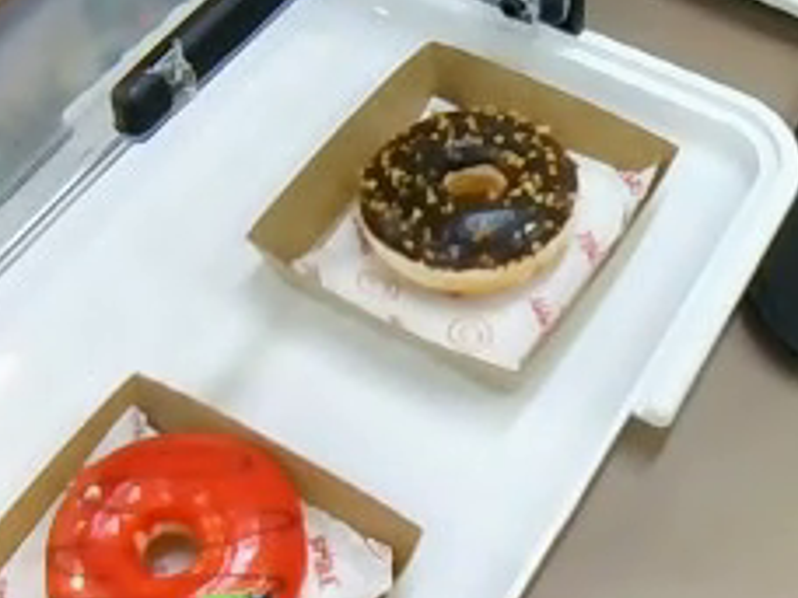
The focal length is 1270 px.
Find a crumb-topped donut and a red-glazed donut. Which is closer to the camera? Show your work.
Crumb-topped donut: pixel (470, 194), depth ≈ 53.4 cm
Red-glazed donut: pixel (215, 498), depth ≈ 42.1 cm
Comparison: 42.1 < 53.4
Closer to the camera: red-glazed donut
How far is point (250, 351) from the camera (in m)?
0.501
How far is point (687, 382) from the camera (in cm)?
51.6
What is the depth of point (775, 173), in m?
0.565
